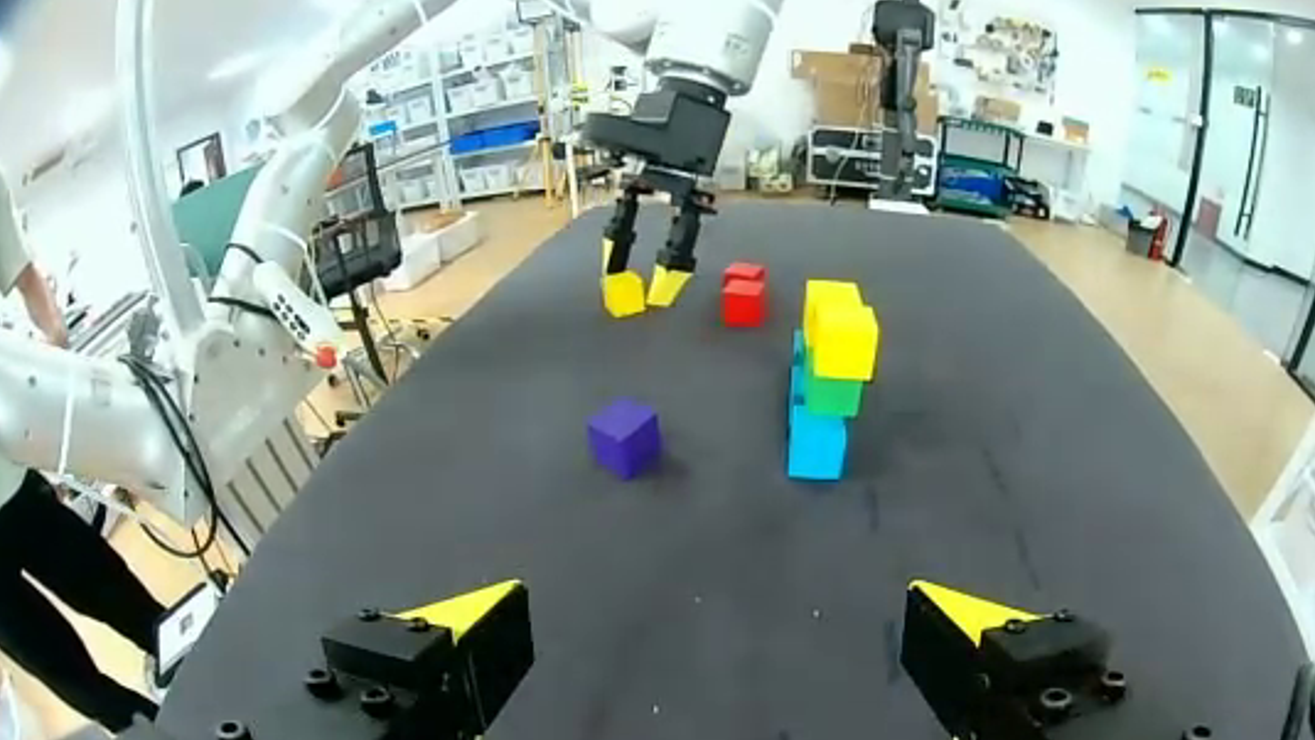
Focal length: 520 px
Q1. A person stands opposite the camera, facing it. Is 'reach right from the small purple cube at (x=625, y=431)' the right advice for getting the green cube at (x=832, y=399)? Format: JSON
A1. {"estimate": "no"}

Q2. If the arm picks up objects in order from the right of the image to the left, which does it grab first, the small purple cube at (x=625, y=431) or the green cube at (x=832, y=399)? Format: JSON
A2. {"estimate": "the green cube"}

